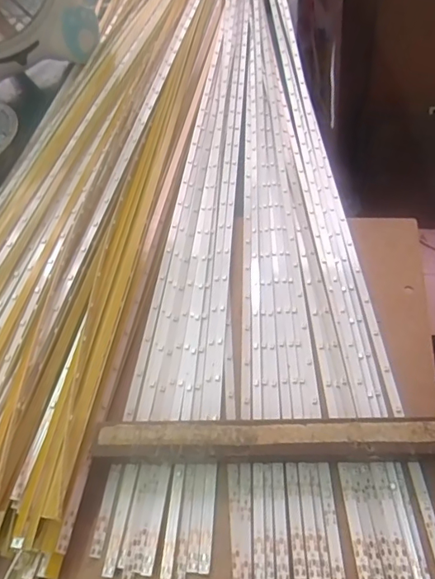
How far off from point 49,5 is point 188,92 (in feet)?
0.589

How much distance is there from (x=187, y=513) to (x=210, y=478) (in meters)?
0.020

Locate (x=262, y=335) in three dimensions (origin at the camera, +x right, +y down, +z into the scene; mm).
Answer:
(30, 29, 315)

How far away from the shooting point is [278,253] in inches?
13.78

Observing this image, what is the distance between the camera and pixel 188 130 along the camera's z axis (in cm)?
43.3

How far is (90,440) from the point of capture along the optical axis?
27.9 centimetres

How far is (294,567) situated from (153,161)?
0.993 feet

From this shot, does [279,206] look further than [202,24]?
No

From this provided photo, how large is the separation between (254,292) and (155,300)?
0.070m

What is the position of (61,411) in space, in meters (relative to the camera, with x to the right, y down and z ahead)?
(-0.088, 0.069, 0.281)

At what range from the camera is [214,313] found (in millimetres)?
329

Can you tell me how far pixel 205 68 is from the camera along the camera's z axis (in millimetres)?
485

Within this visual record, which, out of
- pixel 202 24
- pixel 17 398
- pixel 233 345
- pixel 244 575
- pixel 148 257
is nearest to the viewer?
pixel 244 575

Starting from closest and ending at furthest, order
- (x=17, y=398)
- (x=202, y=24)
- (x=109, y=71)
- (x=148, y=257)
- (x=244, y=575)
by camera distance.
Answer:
1. (x=244, y=575)
2. (x=17, y=398)
3. (x=148, y=257)
4. (x=109, y=71)
5. (x=202, y=24)

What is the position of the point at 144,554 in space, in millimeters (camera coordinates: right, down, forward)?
(-37, 134, 253)

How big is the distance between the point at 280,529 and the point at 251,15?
533 mm

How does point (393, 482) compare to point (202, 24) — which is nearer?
point (393, 482)

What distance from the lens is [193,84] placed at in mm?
467

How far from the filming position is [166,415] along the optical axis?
0.293 meters

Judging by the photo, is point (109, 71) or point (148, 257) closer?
point (148, 257)

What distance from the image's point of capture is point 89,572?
25.4cm

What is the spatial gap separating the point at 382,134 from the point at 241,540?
1.111 metres

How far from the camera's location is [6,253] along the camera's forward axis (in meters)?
0.351
